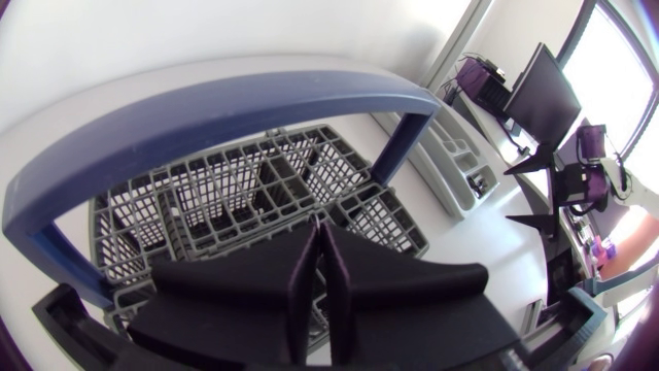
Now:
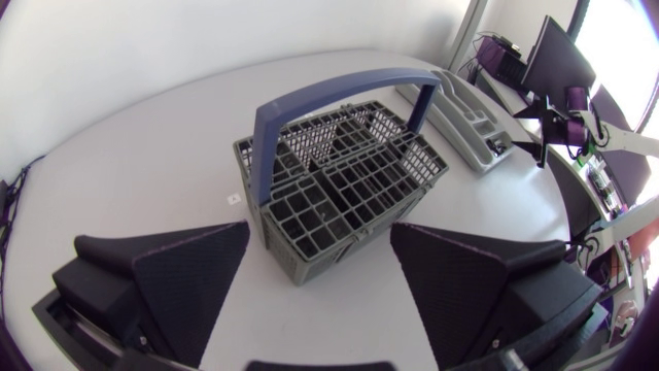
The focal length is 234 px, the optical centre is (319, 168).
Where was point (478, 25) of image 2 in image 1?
[465, 44]
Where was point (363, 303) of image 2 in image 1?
out of view
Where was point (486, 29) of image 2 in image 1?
[471, 50]
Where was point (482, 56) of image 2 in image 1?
[463, 77]
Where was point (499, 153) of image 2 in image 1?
[481, 192]
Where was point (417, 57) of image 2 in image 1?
[393, 70]
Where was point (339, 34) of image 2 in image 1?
[306, 34]
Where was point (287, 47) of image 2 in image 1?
[241, 44]
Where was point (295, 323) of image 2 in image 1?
out of view
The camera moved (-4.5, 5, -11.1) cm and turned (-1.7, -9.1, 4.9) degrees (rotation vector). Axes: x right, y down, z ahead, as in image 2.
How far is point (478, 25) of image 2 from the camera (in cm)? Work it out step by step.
In image 1: (465, 44)
Lens distortion: too large to triangulate
Depth by eye ≈ 65.3 cm
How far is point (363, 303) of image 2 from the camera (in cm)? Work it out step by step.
In image 1: out of view, so can't triangulate
Depth by eye ≈ 25.8 cm
